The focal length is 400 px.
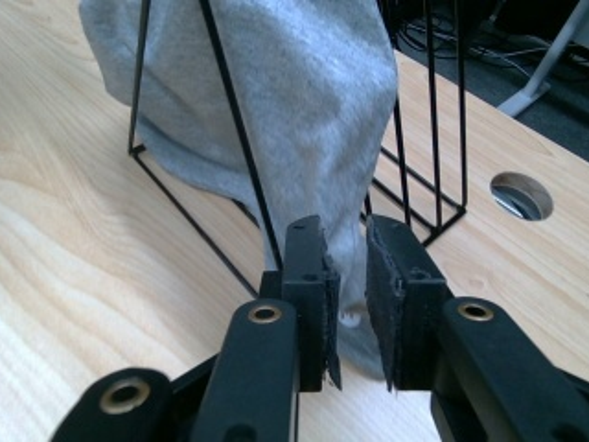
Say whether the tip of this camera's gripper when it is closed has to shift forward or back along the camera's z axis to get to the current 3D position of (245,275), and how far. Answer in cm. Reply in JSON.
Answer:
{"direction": "forward", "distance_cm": 13.3}

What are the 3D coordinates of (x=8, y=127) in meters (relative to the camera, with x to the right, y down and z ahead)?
(-0.211, -0.069, 0.301)

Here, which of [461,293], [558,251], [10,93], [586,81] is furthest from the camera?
[586,81]

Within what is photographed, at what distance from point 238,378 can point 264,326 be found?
0.012m

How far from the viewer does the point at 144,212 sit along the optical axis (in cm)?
26.6

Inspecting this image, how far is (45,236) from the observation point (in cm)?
24.9

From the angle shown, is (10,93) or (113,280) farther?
(10,93)

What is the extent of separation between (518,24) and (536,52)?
0.217 metres

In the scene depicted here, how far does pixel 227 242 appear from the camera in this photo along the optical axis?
257mm

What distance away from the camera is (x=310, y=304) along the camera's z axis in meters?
0.076

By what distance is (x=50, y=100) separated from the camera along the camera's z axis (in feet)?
1.059

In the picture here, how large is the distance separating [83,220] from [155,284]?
6.9 centimetres

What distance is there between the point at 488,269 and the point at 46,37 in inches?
16.65

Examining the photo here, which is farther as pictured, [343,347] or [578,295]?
[578,295]

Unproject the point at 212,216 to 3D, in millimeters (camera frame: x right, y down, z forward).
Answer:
(-54, -3, 269)

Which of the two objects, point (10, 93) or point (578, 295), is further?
point (10, 93)

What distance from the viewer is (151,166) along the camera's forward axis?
290mm

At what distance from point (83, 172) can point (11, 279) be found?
0.085 meters

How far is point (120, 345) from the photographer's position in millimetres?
213

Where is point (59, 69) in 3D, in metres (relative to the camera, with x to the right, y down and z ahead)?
(-0.200, -0.129, 0.346)

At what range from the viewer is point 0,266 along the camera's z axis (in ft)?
0.772

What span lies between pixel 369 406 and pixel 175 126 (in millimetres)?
203

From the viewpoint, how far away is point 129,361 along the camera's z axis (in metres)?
0.209

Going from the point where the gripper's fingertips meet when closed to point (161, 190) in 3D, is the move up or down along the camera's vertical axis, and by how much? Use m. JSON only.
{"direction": "up", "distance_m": 0.029}

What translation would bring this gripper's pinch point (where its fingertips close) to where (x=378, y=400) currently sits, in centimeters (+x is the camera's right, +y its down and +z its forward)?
(3.1, 8.6, 9.5)

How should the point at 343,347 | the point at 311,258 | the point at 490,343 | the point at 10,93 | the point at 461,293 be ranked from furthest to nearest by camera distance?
1. the point at 10,93
2. the point at 461,293
3. the point at 343,347
4. the point at 311,258
5. the point at 490,343

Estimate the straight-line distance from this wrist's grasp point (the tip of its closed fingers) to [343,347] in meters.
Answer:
0.120
